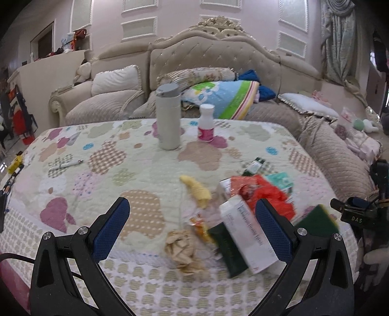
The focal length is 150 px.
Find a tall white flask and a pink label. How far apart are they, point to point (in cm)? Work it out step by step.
Tall white flask: at (168, 119), depth ≈ 35.4 cm
Pink label: at (205, 135), depth ≈ 42.9 cm
Gap in the image plane ≈ 10.1 cm
Depth gap = 42.9 - 35.4 = 7.5 cm
Total distance = √(gap in the image plane² + depth gap²) = √(10.1² + 7.5²) = 12.6 cm
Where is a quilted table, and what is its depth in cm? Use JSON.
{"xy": [146, 170], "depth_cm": 34.7}
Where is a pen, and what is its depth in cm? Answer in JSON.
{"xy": [66, 165], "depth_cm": 33.6}
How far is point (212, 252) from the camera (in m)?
0.21
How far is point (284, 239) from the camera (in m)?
0.06
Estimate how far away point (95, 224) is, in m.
0.07
